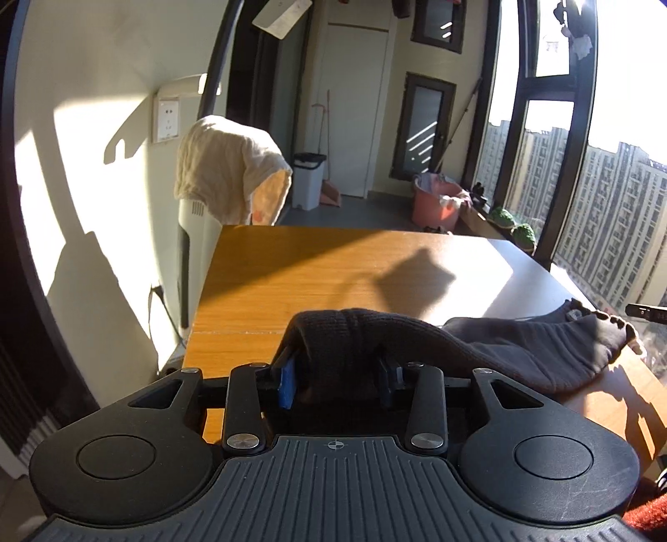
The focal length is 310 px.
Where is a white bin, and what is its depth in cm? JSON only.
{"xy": [309, 164], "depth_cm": 204.5}
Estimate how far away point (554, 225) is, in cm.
127.4
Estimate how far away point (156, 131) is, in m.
0.54
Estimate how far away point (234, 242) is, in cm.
45.0
